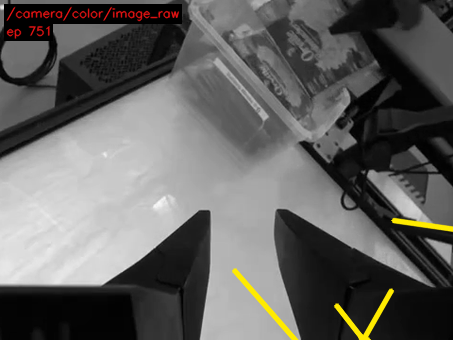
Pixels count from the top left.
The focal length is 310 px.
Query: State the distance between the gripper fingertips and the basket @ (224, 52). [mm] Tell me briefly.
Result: Looks like 335 mm.
